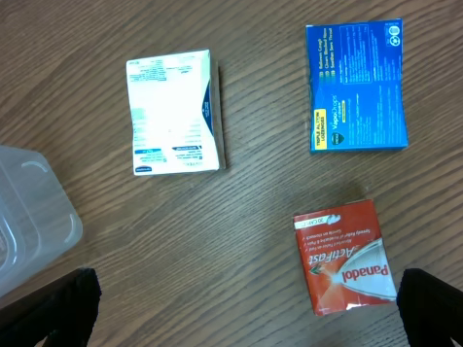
Next target the blue box at x=354, y=50: what gripper-frame move gets the fingertips there?
The arm brings its fingertips to the blue box at x=354, y=50 by translating the gripper 9.4 cm to the right, 5.3 cm up and 22.1 cm forward.
Is the container at x=8, y=222 further left than the gripper is? Return a boolean.
true
How far ahead of the fingertips, in the direction they point, is the container at x=8, y=222?
The forward distance from the fingertips along the approach axis to the container at x=8, y=222 is 12.7 cm.
Please say whether the red box at x=349, y=280 lies to the right of the robot's hand. Return a boolean.
true
